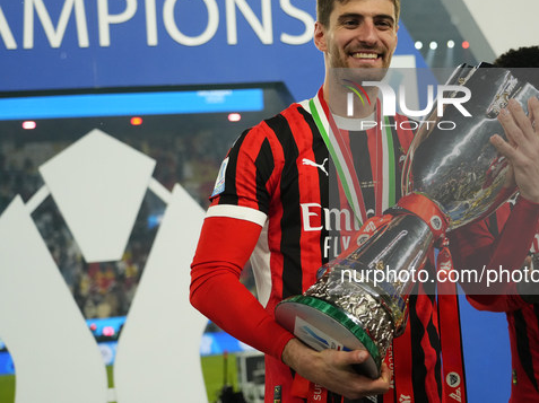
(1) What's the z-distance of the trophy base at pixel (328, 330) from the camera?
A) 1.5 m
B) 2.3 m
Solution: A
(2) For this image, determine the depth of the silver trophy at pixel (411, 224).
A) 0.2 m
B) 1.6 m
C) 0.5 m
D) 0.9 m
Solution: B
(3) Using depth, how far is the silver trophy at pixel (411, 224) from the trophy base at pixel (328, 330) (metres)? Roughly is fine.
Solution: 0.3 m.
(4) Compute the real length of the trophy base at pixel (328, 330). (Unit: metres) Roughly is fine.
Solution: 0.2 m.
